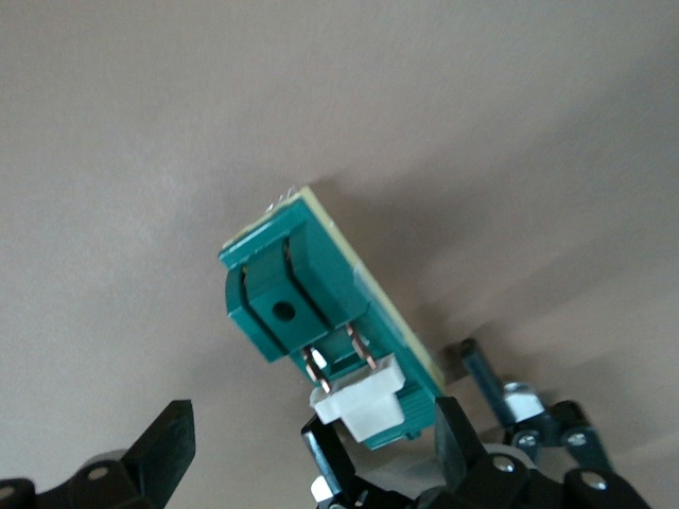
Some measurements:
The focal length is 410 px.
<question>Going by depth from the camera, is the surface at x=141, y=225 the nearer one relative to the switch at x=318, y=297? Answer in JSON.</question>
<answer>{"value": false}</answer>
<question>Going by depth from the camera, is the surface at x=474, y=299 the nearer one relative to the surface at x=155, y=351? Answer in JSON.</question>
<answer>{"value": true}</answer>
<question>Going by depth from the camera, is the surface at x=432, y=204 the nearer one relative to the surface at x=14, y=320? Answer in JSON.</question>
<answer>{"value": true}</answer>
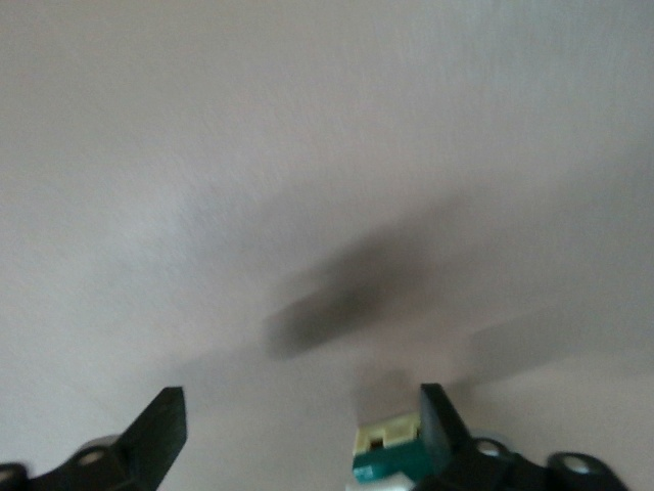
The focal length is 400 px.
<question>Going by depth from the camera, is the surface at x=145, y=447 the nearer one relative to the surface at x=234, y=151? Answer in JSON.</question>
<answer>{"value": true}</answer>
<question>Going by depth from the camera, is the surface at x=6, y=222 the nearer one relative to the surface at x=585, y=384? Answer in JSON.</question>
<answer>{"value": false}</answer>
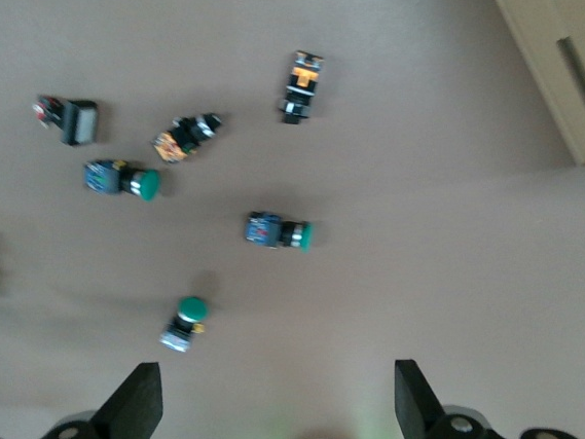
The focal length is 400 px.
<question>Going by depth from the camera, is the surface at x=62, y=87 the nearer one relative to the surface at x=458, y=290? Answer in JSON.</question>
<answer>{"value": true}</answer>
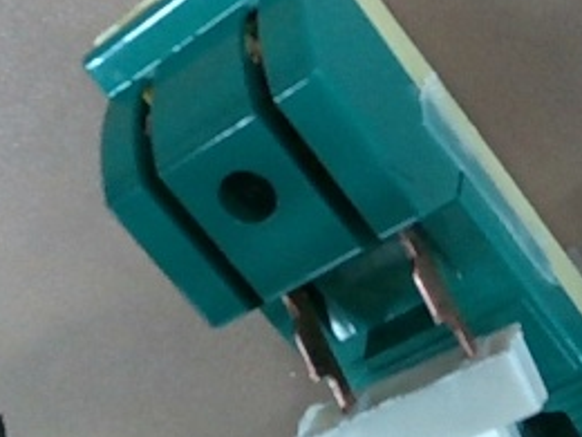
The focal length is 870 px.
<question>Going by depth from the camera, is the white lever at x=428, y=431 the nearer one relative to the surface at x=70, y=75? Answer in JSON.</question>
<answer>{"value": true}</answer>
